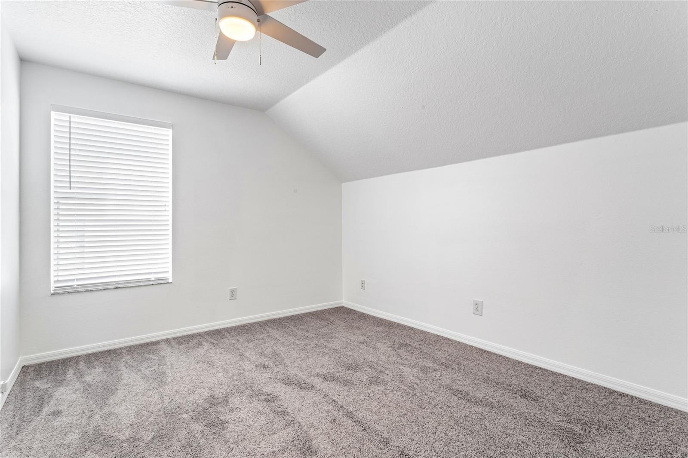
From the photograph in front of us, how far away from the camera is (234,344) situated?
3051mm

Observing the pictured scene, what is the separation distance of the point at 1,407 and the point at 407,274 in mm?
3177

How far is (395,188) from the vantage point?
379 cm

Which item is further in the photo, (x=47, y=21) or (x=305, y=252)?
(x=305, y=252)

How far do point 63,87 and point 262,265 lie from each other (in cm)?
230

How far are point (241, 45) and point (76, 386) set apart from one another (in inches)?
100

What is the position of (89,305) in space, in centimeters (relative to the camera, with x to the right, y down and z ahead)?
(-212, 64, 286)

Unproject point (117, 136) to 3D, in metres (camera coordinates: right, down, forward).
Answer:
(-1.97, -0.80, 2.98)

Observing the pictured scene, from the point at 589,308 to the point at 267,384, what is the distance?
223 cm

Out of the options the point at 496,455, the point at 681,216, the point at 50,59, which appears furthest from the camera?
the point at 50,59

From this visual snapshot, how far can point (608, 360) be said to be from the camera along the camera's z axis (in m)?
2.24

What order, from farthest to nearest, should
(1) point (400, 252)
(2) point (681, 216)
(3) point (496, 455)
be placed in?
1. (1) point (400, 252)
2. (2) point (681, 216)
3. (3) point (496, 455)

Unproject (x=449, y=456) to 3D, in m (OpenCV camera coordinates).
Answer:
(0.48, 1.04, 1.57)

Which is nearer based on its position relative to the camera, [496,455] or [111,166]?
[496,455]

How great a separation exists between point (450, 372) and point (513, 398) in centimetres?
46

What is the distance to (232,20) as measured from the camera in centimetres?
156

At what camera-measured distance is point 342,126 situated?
3.45 meters

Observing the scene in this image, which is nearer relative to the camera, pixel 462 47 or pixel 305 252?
pixel 462 47

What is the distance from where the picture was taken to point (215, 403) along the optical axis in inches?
80.4

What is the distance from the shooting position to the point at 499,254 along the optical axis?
2844 millimetres

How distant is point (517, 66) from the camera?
6.89 feet

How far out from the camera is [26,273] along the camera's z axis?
261 centimetres

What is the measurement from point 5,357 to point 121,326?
0.88m
